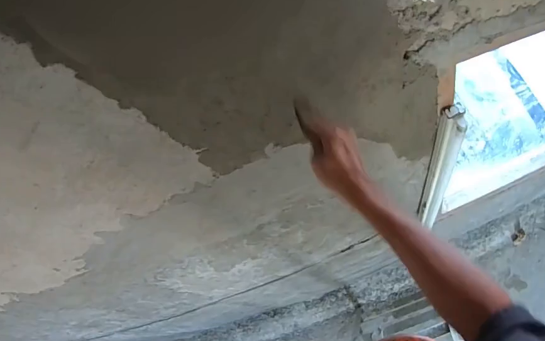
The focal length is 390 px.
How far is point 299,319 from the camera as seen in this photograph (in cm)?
251.8

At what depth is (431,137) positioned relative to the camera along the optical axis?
0.88 m

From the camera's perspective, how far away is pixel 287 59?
0.51m

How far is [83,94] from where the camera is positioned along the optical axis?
1.499 feet

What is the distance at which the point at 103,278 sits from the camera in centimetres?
103.8

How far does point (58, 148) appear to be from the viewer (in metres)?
0.52

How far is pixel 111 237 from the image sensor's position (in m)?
0.84

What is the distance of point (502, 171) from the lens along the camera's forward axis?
1618 mm

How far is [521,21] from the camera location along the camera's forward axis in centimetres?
56.7
